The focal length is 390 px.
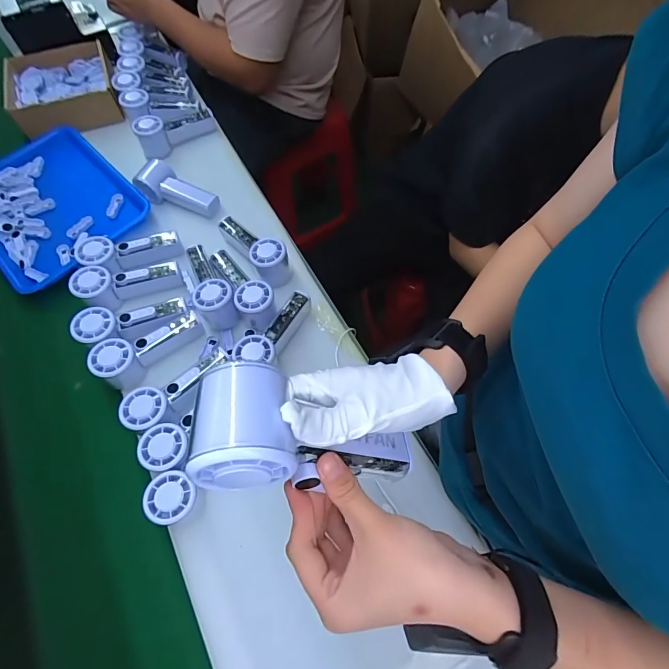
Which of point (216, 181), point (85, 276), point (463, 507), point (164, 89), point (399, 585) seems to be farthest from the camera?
point (164, 89)

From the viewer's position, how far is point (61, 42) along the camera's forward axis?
886mm

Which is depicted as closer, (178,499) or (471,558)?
(471,558)

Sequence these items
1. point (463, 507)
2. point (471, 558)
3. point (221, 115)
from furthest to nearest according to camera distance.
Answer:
point (221, 115) > point (463, 507) > point (471, 558)

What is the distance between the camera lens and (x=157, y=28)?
2.986 ft

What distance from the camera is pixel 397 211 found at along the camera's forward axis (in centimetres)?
106.4

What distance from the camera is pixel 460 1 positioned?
1197 mm

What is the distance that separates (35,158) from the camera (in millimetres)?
797

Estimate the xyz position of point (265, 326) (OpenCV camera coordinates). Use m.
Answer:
(-0.105, -0.012, 0.601)

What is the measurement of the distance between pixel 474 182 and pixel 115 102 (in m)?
0.74

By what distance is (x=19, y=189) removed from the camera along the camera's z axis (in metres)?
0.76

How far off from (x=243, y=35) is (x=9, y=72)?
20.06 inches

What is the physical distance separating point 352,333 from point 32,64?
94.2 cm

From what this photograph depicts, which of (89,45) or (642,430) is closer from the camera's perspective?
(642,430)

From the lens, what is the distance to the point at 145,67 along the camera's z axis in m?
0.87

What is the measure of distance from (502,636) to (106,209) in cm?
82.7

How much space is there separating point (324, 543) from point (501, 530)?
8.47 inches

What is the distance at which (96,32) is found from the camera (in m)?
0.91

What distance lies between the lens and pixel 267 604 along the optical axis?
0.49 metres

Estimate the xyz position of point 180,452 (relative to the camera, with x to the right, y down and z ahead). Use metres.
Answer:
(-0.188, 0.144, 0.486)

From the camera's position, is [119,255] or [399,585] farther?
[119,255]

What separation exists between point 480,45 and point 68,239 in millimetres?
1230

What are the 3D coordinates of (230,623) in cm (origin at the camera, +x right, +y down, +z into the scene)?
(-12.3, 34.2, 47.1)
